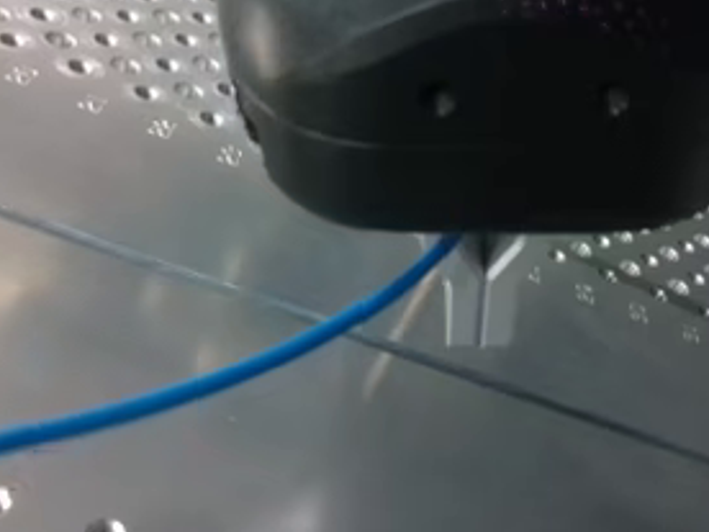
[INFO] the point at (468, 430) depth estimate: 0.187 meters
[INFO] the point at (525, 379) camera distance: 0.208 meters
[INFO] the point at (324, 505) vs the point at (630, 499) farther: the point at (630, 499)
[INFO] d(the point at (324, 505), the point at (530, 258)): 0.124 meters
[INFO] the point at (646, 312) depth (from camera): 0.253 meters
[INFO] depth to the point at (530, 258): 0.252 meters
